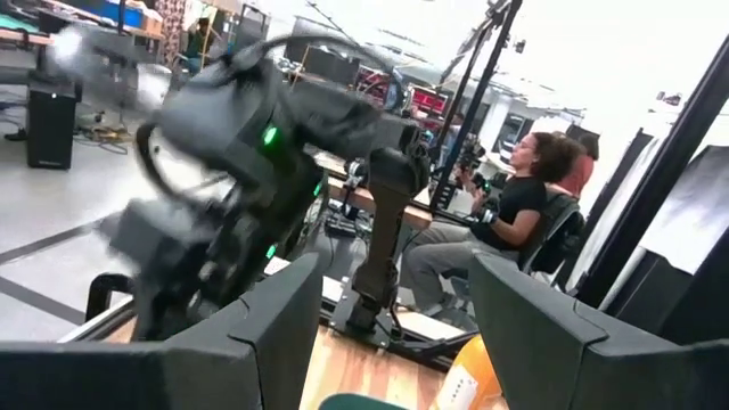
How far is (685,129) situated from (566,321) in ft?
2.28

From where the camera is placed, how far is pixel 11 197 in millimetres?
2266

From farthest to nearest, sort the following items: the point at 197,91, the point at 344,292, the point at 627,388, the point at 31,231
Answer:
the point at 31,231
the point at 344,292
the point at 197,91
the point at 627,388

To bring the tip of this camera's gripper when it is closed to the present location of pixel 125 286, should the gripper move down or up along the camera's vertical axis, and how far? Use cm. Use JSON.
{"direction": "down", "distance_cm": 11.4}

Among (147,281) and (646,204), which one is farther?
(646,204)

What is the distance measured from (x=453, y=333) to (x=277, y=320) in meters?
0.87

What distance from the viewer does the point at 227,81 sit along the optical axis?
8.97 inches

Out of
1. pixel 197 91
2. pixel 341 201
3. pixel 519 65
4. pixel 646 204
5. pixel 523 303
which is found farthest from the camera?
pixel 519 65

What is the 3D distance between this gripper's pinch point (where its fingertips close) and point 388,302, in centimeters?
65.2

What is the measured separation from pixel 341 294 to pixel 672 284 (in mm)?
2638

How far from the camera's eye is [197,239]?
22.0 cm

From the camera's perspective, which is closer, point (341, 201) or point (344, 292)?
point (344, 292)

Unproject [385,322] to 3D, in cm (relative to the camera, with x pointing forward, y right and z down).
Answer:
(77.9, 3.9, 24.3)

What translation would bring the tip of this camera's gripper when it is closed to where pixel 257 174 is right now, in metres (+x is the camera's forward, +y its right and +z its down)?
(0.123, -0.079, -0.040)

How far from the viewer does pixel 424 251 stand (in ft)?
6.67

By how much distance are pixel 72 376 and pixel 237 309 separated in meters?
0.04

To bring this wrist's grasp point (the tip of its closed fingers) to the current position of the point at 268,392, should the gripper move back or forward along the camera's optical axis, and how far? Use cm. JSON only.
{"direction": "back", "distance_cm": 4.6}

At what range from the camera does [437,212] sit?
1908 mm

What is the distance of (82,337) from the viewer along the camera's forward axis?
530 millimetres

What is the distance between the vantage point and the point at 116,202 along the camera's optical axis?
2.64m

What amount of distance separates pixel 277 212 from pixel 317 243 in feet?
8.23

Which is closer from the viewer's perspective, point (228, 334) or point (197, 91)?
point (228, 334)

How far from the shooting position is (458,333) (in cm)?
87.4

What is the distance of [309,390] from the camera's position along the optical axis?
0.59m

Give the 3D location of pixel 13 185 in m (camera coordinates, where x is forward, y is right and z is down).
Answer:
(2.397, -2.326, -0.150)

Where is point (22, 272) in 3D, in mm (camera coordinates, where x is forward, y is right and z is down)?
(1754, -1658, 312)

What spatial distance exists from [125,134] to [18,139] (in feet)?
3.11
